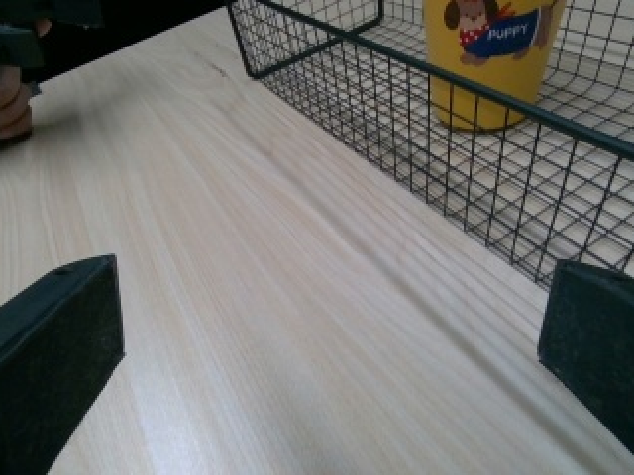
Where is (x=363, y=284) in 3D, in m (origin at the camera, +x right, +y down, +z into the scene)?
(0.021, 0.022, 0.204)

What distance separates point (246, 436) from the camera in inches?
6.44

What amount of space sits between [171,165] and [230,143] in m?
0.046

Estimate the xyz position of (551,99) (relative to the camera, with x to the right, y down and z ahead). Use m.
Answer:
(0.144, -0.085, 0.275)

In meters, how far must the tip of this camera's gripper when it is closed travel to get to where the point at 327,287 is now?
0.095

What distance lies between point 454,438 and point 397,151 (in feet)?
0.558

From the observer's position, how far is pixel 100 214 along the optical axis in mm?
280

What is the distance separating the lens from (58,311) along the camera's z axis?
2.61 inches

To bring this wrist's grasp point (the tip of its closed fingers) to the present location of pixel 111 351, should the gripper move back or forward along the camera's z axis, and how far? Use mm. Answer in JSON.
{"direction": "back", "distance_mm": 29}

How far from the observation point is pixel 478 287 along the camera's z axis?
0.633 feet

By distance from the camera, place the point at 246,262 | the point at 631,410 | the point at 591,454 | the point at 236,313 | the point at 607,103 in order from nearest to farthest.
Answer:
the point at 631,410, the point at 591,454, the point at 236,313, the point at 246,262, the point at 607,103

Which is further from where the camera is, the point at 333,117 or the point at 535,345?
the point at 333,117

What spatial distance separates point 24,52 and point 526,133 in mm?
323

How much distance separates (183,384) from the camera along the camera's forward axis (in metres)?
0.183

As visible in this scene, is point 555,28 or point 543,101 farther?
point 543,101

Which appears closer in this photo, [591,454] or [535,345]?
[591,454]

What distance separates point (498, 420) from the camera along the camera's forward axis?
154 millimetres

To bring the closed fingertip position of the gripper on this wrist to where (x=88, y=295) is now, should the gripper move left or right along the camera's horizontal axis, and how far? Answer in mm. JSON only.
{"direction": "left", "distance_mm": 42}

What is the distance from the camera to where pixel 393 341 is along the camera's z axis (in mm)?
182

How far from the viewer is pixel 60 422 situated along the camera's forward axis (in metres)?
0.067

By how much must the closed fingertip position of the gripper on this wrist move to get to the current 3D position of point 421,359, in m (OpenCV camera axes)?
(0.040, 0.042, 0.061)

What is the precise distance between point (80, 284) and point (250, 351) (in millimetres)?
124

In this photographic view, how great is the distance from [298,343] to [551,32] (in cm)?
20.0

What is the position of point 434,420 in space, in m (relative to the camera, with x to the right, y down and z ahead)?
(0.042, 0.066, 0.157)

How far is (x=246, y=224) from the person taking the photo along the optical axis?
248mm

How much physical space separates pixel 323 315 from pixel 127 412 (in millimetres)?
94

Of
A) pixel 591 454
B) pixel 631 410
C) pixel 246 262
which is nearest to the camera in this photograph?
pixel 631 410
